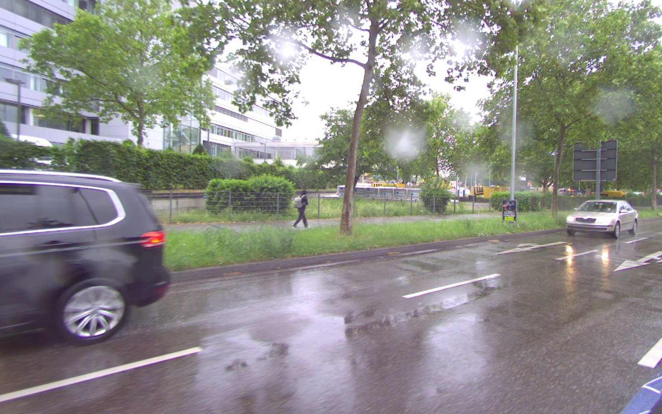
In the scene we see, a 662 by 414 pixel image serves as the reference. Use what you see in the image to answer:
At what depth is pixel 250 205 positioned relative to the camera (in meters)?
19.8

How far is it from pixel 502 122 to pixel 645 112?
303 inches

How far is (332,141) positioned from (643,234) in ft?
68.3

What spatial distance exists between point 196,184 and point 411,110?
13279mm

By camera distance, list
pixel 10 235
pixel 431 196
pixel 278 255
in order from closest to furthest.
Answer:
pixel 10 235 → pixel 278 255 → pixel 431 196

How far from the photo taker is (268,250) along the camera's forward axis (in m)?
8.22

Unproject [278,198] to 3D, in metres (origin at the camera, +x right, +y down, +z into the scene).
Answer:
(-2.54, -0.39, 19.17)

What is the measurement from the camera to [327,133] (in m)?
34.4

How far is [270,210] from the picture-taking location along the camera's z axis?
66.0 feet

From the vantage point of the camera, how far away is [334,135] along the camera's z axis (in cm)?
3239

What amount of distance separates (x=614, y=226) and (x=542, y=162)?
102ft

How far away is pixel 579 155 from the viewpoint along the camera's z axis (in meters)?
27.1

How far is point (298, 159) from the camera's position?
33.6 m

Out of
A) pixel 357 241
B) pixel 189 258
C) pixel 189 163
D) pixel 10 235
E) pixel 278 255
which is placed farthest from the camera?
pixel 189 163

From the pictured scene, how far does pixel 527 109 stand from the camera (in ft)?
73.0

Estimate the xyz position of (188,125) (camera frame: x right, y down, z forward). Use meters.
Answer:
(-23.65, -13.04, 65.25)

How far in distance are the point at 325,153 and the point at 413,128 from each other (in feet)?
51.2

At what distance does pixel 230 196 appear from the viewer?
57.4ft

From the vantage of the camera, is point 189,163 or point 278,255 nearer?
point 278,255

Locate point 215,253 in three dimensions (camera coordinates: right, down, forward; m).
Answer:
(-2.24, 0.87, 7.73)

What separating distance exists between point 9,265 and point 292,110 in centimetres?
1053

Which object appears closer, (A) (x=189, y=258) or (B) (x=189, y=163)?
(A) (x=189, y=258)
